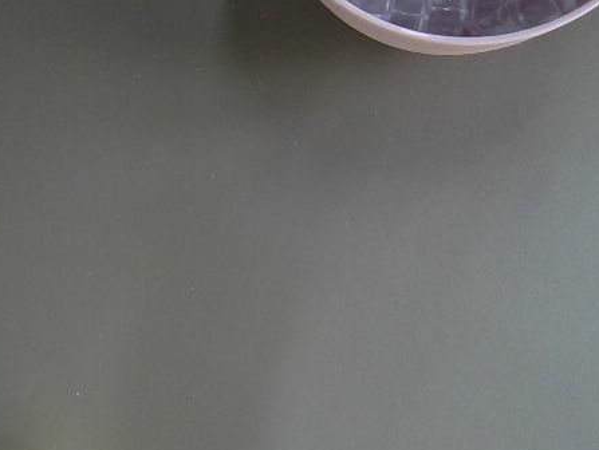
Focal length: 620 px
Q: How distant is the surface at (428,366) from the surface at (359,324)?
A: They're about 0.047 m apart.
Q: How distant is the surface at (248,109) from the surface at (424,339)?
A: They're about 0.176 m apart.
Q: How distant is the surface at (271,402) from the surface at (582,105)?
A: They're about 0.259 m apart.
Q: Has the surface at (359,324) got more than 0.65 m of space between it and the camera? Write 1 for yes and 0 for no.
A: 0
